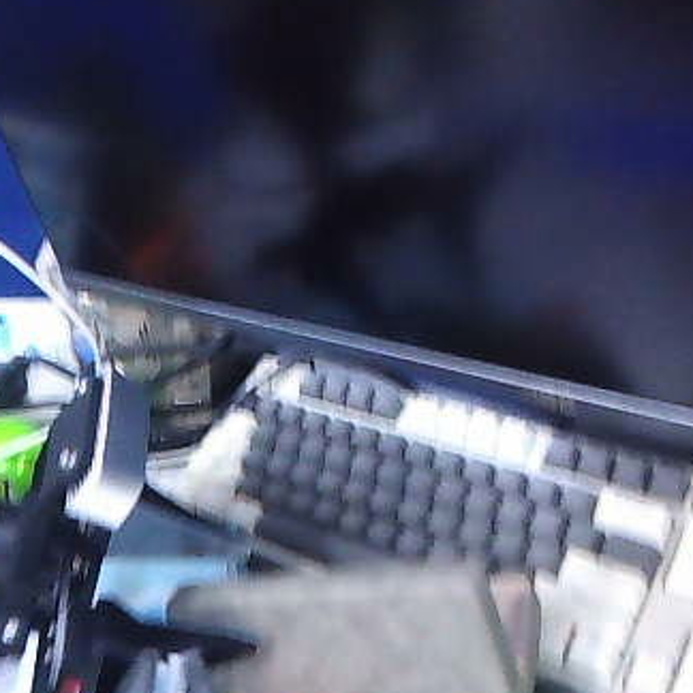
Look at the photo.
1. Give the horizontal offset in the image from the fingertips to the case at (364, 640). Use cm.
Right 5.1 centimeters
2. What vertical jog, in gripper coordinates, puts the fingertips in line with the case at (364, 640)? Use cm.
Down 27.8 centimeters
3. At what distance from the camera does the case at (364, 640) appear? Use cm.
42.8 centimeters
